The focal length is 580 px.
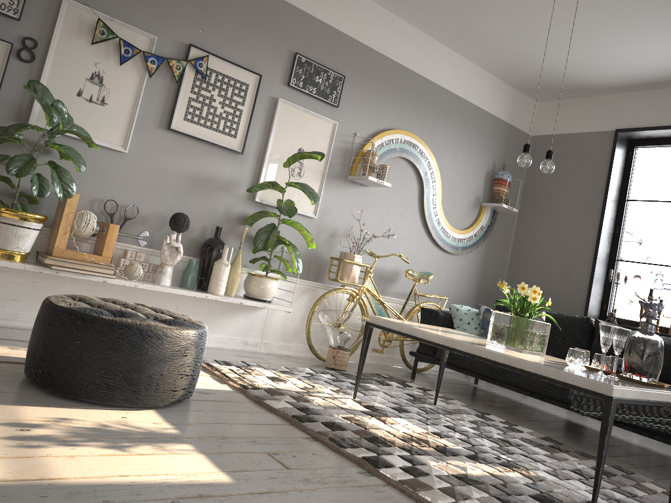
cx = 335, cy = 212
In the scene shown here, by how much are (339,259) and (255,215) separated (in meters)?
0.77

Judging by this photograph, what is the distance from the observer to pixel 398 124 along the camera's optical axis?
16.9 feet

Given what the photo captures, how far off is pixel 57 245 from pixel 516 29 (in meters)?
3.86

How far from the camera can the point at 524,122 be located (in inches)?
246

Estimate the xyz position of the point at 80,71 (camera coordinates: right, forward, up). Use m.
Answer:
(-1.55, 3.52, 0.85)

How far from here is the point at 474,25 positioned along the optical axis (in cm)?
492

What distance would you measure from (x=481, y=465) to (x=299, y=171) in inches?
103

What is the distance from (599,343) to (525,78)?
282 centimetres

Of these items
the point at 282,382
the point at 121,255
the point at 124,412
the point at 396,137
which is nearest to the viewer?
the point at 124,412

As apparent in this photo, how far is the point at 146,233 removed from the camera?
3.63 metres

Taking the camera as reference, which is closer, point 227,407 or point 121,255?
point 227,407

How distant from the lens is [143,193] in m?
3.81

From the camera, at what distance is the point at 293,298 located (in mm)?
4230

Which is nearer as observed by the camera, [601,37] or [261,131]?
[261,131]

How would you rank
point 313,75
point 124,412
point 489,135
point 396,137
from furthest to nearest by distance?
point 489,135 → point 396,137 → point 313,75 → point 124,412

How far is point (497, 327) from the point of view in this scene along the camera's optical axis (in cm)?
298

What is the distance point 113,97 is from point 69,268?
112cm

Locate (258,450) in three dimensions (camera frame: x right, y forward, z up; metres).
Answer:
(-0.28, 2.14, -0.88)

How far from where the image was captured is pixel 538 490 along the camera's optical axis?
2345mm

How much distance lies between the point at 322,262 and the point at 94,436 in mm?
2895

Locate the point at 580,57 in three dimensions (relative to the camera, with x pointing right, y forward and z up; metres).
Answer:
(2.15, 5.10, 1.35)

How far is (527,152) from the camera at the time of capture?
3116 millimetres
